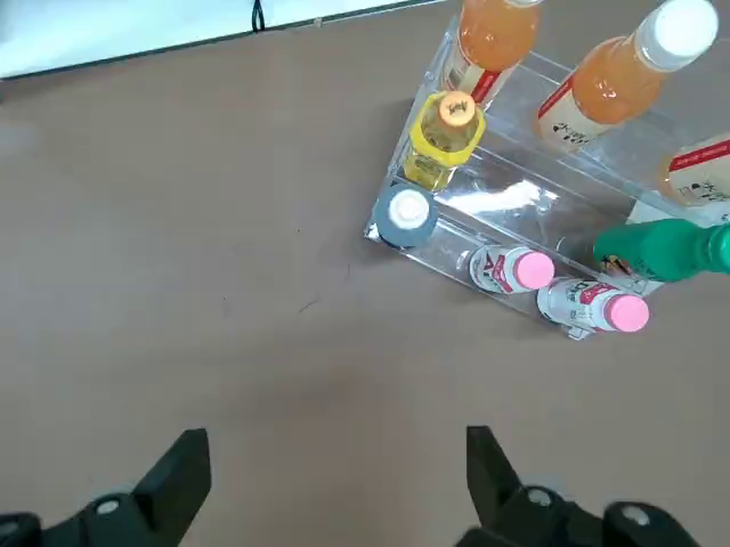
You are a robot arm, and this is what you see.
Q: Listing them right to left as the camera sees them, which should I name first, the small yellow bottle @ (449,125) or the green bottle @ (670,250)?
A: the green bottle
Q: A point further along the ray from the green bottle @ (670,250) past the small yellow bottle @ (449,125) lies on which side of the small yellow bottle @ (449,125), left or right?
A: left
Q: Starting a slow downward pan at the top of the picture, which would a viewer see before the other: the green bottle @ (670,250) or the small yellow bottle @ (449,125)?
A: the small yellow bottle
